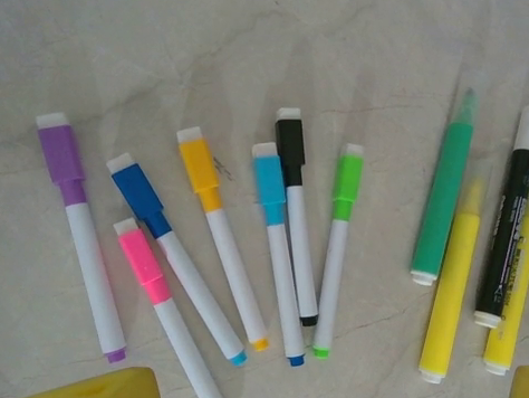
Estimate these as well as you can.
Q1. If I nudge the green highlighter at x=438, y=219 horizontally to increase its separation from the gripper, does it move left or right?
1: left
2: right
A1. 2: right

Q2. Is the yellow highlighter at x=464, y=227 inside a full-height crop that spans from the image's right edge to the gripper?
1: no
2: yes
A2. 2: yes

